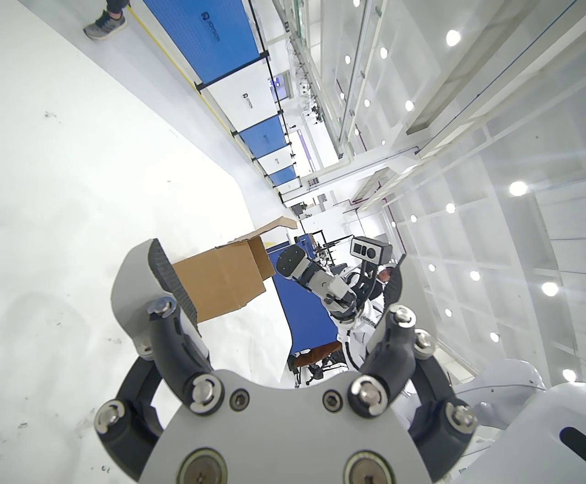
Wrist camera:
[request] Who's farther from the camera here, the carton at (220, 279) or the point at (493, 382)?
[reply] the point at (493, 382)
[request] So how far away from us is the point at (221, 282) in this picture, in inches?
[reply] approximately 9.2 in
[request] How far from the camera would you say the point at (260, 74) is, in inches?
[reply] approximately 127.1 in
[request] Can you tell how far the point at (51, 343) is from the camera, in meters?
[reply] approximately 0.137 m
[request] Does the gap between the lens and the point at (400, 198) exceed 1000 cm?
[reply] no
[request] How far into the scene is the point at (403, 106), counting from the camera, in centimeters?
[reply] approximately 431.6 cm
